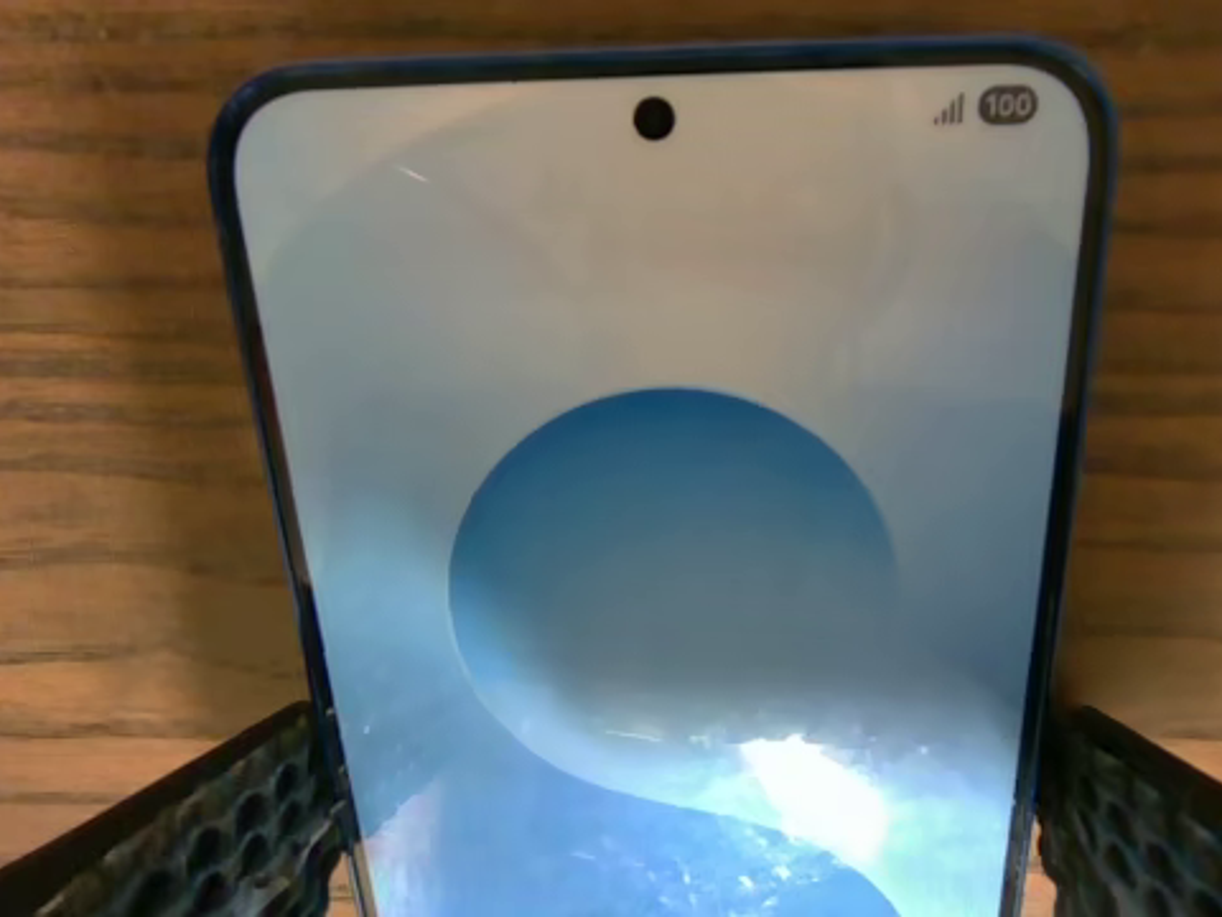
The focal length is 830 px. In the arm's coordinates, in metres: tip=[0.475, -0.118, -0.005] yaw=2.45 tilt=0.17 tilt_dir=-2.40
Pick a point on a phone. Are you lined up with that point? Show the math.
Phone: at (663, 383)
Where the gripper would land: (673, 752)
Error right in the picture ≈ -0.002 m
Error up in the picture ≈ 0.044 m
Picture right, in the arm's axes = (cos(yaw), sin(yaw)) = (cos(2.45), sin(2.45)) = (-0.770, 0.638)
Picture up, in the arm's axes = (-sin(yaw), cos(yaw)) = (-0.638, -0.770)
Move = error right × picture right + error up × picture up = -0.002 × (-0.770, 0.638) + 0.044 × (-0.638, -0.770) = (-0.027, -0.035) m
Target = tip + move = (0.475, -0.118) + (-0.027, -0.035) = (0.448, -0.153) m
Distance to move = √((-0.027)² + (-0.035)²) = 0.044 m
Lined up (within 0.02 m)? 0.044 ≥ 0.02, so no
